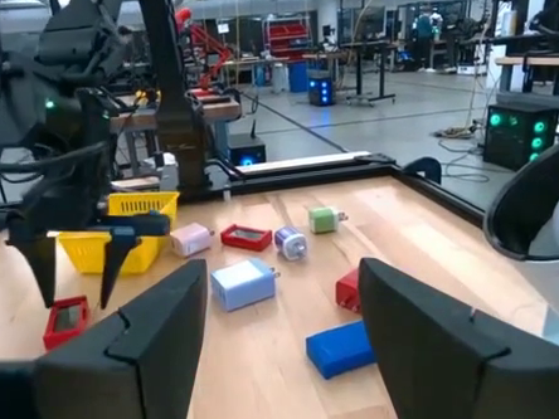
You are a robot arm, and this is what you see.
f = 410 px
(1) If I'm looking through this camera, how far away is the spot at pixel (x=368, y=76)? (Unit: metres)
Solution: I'd say 6.167 metres.
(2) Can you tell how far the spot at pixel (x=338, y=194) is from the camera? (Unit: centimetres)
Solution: Its depth is about 70.7 centimetres.
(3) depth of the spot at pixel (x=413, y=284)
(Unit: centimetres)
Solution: I'd say 8.9 centimetres.
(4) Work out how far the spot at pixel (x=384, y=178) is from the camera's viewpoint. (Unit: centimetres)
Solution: About 77.0 centimetres.
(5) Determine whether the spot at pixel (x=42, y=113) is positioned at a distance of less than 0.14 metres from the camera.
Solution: Nope
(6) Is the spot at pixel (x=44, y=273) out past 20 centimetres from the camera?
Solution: Yep
